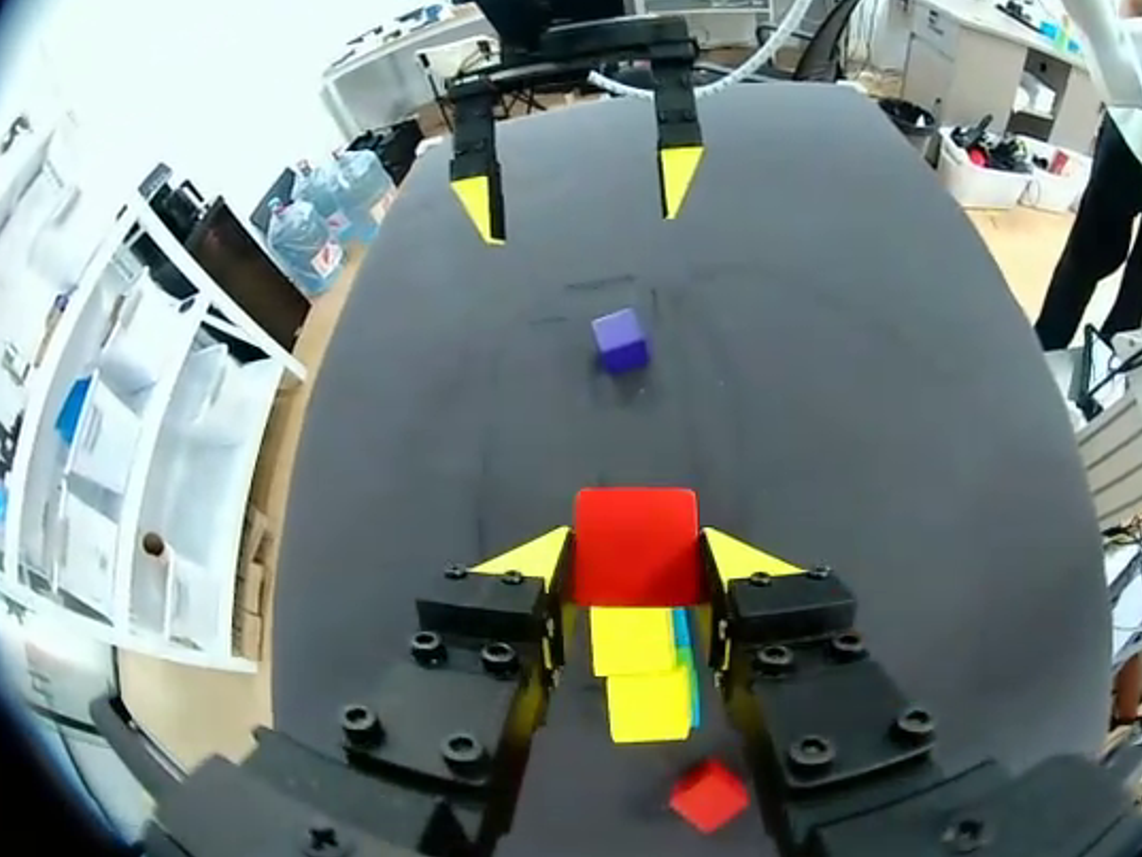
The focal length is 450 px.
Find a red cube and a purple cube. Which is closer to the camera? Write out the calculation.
Red cube: pixel (636, 536), depth ≈ 10.5 cm
Purple cube: pixel (622, 343), depth ≈ 30.2 cm
Depths: 10.5 < 30.2
Closer: red cube
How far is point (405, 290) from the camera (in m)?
0.416
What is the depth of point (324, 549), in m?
0.277
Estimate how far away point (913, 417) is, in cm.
27.0
